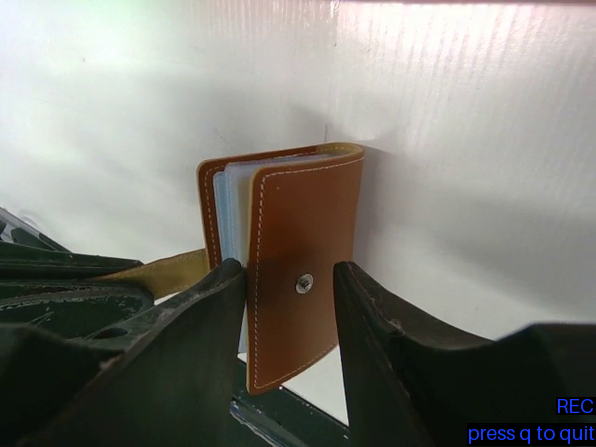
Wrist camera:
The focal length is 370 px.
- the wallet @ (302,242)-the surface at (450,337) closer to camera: surface at (450,337)
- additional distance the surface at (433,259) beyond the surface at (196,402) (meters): 0.098
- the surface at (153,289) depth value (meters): 0.159
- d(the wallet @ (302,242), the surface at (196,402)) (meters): 0.079
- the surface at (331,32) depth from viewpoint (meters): 0.163
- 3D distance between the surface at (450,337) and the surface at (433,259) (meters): 0.109
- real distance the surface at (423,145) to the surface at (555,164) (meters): 0.048
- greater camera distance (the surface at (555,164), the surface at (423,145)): surface at (423,145)
